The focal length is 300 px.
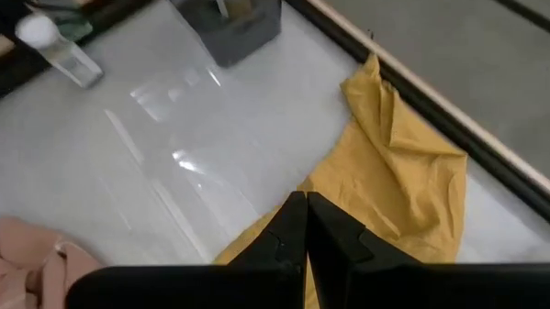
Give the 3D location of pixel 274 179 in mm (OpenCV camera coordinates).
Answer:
(-1, 32, 391)

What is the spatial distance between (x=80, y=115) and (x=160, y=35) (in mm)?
185

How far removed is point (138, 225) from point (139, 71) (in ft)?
0.825

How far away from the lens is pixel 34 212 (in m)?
0.417

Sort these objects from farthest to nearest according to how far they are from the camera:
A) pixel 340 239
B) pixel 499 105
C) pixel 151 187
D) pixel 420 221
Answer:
pixel 499 105, pixel 151 187, pixel 420 221, pixel 340 239

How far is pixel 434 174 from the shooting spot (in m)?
0.354

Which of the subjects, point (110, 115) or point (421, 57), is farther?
point (421, 57)

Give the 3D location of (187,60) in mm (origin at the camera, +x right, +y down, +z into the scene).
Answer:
(-141, -151, 482)

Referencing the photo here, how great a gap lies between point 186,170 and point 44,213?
208mm

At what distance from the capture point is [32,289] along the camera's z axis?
343 millimetres

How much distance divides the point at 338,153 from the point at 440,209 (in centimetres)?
13.3

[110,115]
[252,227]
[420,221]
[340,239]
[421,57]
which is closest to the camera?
[340,239]

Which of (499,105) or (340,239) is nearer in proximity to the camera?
(340,239)

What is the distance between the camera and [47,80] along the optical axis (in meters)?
0.505

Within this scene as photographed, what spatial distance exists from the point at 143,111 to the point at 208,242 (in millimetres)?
228

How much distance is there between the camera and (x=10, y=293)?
1.099 feet

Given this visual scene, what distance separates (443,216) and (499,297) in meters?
0.329

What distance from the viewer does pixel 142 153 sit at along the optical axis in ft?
1.410

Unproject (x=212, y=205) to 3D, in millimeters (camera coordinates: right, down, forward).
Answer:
(-81, 67, 388)

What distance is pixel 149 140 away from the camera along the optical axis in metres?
0.436

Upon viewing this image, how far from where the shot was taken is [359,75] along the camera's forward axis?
1.318 feet

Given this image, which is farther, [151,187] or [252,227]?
[151,187]

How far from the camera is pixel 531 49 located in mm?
1358
